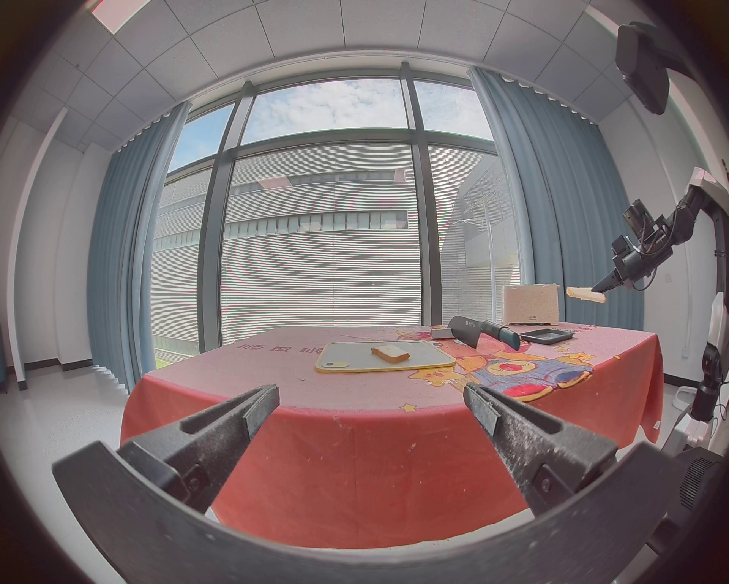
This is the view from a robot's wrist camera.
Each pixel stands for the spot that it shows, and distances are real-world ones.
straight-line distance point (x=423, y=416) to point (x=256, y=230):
140.9 cm
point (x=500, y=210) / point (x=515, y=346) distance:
121.8 cm
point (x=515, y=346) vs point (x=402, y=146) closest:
Point (x=515, y=346)
